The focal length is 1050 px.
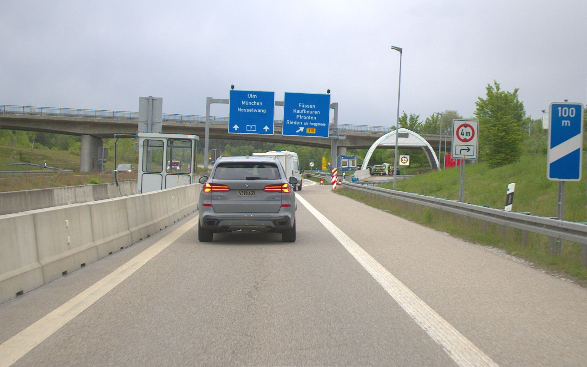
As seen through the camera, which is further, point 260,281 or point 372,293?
point 260,281

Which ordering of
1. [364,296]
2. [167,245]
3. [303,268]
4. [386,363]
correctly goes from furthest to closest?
[167,245]
[303,268]
[364,296]
[386,363]

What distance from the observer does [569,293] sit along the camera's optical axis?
43.2 feet

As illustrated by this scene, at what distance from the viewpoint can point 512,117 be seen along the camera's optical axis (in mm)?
69001

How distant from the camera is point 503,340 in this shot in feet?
30.9

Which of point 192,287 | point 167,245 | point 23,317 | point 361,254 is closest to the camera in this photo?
point 23,317

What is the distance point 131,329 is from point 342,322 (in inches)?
82.8

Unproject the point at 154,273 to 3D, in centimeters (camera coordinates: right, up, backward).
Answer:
(-194, -132, -1486)

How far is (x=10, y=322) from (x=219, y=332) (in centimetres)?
208

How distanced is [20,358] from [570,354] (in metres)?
4.51

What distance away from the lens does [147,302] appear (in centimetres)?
1170

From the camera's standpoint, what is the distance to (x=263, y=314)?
10853 mm

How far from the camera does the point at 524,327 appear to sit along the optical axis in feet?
33.5

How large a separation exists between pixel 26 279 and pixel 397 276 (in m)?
5.39

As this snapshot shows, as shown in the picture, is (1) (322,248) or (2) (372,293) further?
(1) (322,248)

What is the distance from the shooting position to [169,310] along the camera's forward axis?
36.8 ft

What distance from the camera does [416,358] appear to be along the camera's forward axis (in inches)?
334

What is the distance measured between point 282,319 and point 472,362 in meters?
2.70

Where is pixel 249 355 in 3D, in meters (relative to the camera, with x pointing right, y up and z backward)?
(-0.35, -1.42, -8.53)

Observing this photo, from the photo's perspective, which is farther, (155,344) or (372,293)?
(372,293)

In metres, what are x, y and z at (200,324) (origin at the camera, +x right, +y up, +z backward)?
(-0.88, -1.40, -10.15)

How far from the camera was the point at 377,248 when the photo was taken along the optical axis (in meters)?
19.9

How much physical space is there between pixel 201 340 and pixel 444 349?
2.10 m
